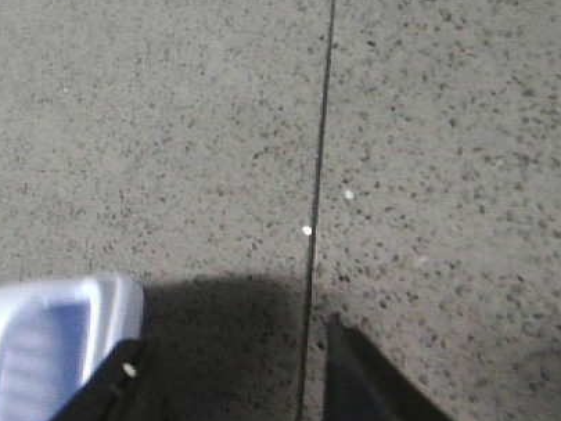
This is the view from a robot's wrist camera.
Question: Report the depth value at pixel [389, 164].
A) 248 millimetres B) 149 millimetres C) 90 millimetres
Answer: A

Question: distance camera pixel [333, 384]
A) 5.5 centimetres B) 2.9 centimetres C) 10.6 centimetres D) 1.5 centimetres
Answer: C

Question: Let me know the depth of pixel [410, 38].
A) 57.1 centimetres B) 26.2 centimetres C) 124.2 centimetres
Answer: B

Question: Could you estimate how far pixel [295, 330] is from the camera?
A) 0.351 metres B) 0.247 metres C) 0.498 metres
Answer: B

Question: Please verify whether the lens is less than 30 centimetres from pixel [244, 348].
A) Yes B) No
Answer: A

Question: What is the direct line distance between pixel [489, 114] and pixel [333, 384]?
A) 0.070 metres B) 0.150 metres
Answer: B

